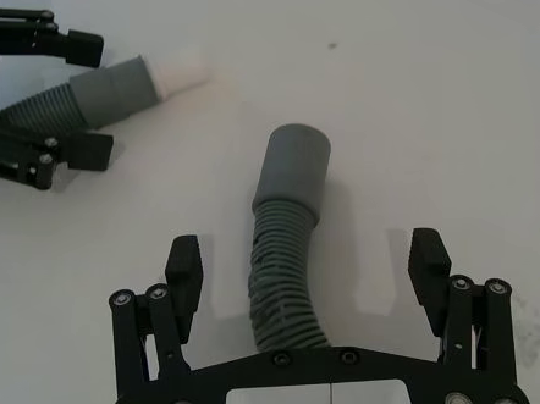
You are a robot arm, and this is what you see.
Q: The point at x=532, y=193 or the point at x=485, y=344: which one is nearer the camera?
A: Pretty sure it's the point at x=485, y=344.
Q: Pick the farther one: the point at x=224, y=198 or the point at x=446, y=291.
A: The point at x=224, y=198 is the more distant one.
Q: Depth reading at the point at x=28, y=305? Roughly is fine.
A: It's 20 cm away.
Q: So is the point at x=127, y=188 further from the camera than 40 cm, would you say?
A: nope
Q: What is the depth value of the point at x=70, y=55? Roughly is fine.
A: 25 cm from the camera.
